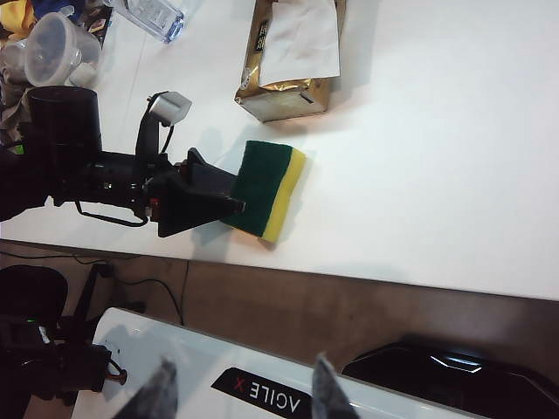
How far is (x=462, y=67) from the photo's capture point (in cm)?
35.4

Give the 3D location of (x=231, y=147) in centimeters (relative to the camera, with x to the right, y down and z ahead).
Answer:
(-7.1, -8.1, 52.5)

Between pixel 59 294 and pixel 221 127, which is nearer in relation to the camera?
pixel 221 127

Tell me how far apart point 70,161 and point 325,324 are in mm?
1038

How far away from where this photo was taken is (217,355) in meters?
0.443

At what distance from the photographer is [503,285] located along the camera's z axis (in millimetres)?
291

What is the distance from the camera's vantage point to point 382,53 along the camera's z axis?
0.412 metres

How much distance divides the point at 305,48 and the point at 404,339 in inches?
36.94

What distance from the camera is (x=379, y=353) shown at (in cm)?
106.2

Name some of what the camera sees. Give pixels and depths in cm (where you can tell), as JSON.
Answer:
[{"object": "bottle", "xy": [153, 15], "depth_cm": 66.1}, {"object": "clear plastic cup", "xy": [52, 44]}]

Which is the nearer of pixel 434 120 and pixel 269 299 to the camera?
pixel 434 120

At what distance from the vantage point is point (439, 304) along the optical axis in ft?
3.558

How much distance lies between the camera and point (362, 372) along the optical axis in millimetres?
1082

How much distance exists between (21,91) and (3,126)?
9.8cm

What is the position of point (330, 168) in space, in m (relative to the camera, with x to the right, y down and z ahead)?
(0.048, -0.041, 0.415)

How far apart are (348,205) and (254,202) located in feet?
0.342

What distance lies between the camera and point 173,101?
383 mm
